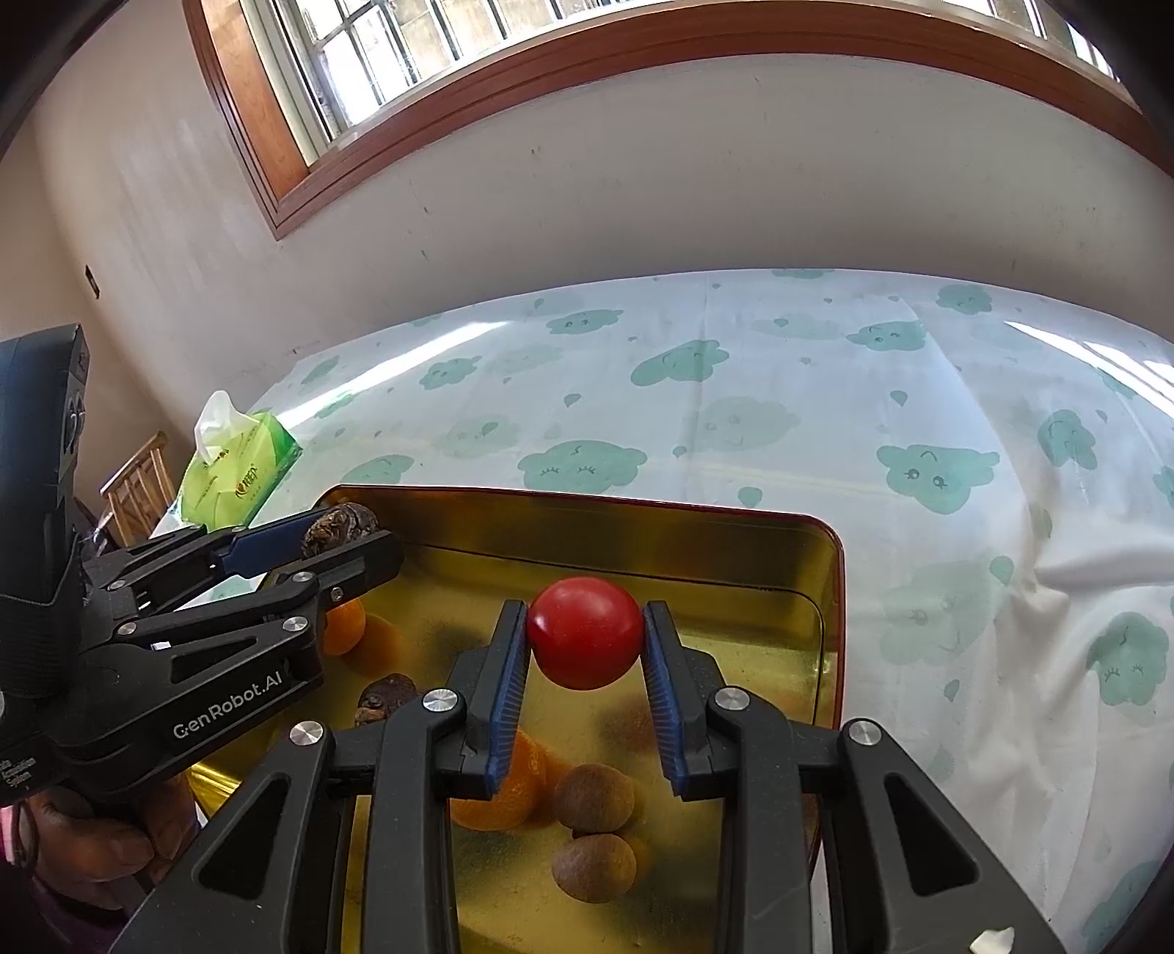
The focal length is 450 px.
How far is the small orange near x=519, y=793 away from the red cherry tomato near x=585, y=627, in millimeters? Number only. 63
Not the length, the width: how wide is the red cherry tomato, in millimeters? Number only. 29
